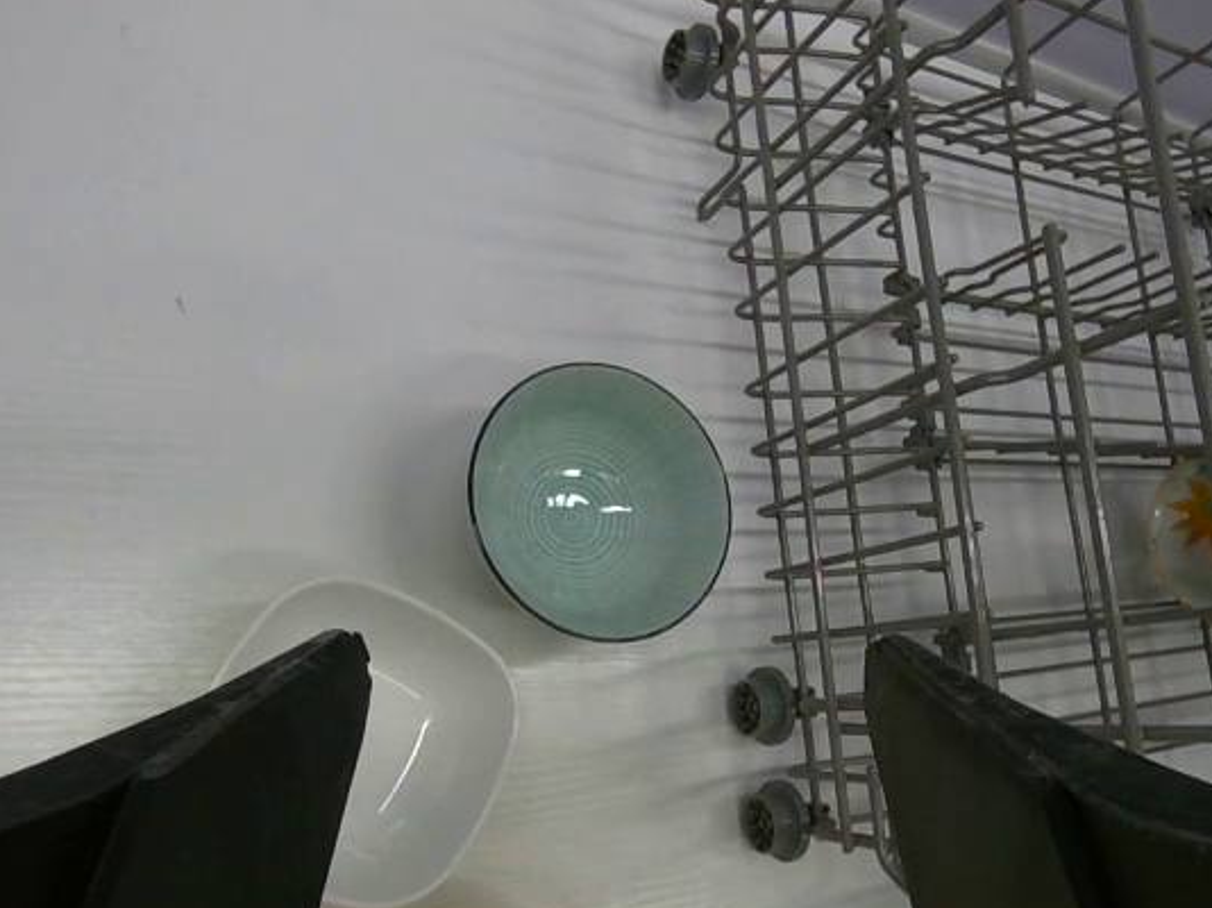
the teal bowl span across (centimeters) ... 11.2
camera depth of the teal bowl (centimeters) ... 38.9
